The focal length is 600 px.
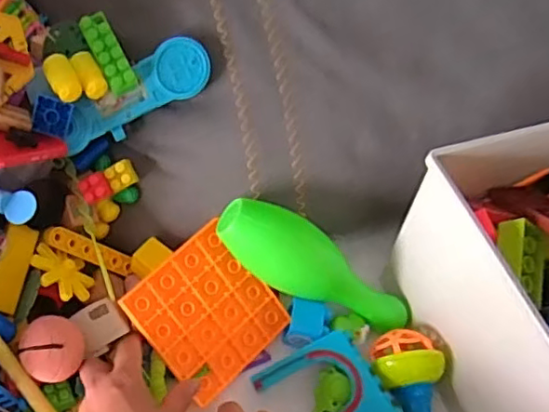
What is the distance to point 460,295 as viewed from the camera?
0.524 m

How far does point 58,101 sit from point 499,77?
0.411 m

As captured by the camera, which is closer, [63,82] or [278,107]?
[63,82]

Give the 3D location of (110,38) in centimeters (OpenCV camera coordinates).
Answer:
(-14.2, -14.3, 51.8)

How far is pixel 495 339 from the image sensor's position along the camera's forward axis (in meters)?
0.491

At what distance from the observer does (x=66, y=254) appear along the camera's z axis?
0.532 metres

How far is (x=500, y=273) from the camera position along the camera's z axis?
1.541 ft

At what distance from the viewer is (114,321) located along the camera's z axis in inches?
20.49

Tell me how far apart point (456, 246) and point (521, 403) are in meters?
0.125

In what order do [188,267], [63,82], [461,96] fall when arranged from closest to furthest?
[63,82]
[188,267]
[461,96]

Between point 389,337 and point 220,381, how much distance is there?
0.511 ft

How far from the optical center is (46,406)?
48.4cm

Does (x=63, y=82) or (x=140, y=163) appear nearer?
(x=63, y=82)

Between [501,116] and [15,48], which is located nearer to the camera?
[15,48]

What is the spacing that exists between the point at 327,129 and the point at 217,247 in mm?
146

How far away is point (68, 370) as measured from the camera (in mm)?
477

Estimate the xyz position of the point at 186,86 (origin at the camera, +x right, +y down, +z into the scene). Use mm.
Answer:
(-80, -105, 544)

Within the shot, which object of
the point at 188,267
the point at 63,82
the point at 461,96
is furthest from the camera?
the point at 461,96

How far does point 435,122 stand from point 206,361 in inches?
12.04

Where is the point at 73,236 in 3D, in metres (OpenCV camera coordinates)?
(-0.185, 0.027, 0.531)

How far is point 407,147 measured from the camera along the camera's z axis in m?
0.606

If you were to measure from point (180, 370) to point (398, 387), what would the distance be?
0.624 ft

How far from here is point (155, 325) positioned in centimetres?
51.9
